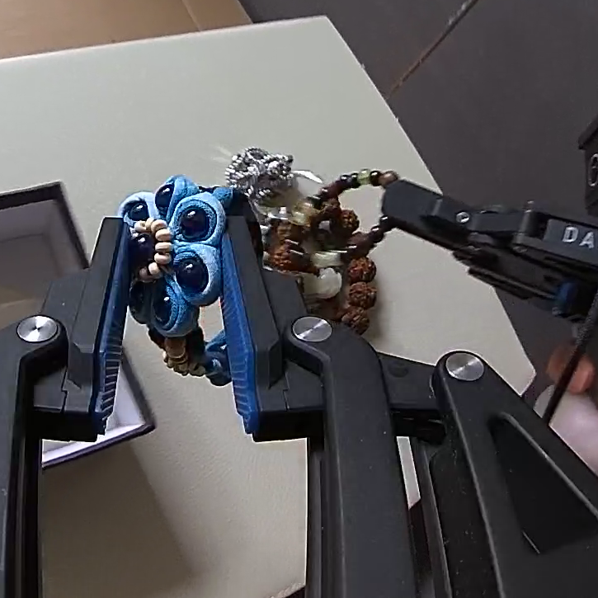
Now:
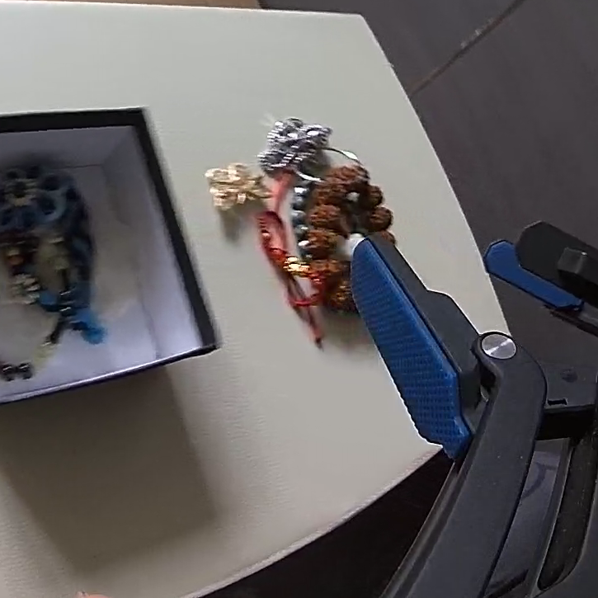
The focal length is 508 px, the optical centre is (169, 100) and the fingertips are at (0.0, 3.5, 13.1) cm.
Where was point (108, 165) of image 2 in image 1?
[47, 233]
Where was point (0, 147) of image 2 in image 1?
out of view
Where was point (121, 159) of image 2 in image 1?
[55, 229]
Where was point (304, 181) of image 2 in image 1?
[266, 219]
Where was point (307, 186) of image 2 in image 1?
[270, 224]
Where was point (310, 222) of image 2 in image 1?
[274, 264]
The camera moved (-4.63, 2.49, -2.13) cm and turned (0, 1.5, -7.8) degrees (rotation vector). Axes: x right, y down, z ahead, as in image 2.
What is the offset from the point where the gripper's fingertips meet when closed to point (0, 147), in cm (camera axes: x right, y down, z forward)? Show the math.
Match in image 1: out of view, so can't triangulate
Estimated depth ~ 22.3 cm
Right of the camera ~ -7.7 cm
Down from the camera ~ 2.1 cm
From the fingertips = (right, down, depth) - fingertips = (-7.7, 2.1, 22.3) - (0.0, 3.5, 13.1) = (-7.7, -1.4, 9.2) cm
If I closed now, would that point be between the fingertips? no
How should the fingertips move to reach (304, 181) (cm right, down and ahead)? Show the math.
Match in image 1: (266, 219)
Lens distortion: small
Without the rotation = (266, 219) rotated by (0, -1.5, 7.8) degrees = (235, 230)
Disparity in x = 235 - 304 = -69 px
Pixels from centre = 235 - 169 = 66 px
Depth = (focal length * move right - pixels from centre * move ahead) / disparity = (508 * (-4.63) - 66 * (-2.13)) / (-69) = (-2352.04 - (-140.58)) / (-69) = -2211.46 / (-69) = 32.1 cm
Right of the camera ~ 8.8 cm
Down from the camera ~ 5.3 cm
From the fingertips = (right, down, depth) - fingertips = (8.8, 5.3, 32.1) - (0.0, 3.5, 13.1) = (8.8, 1.8, 19.0) cm
If I closed now, would that point be between the fingertips? no
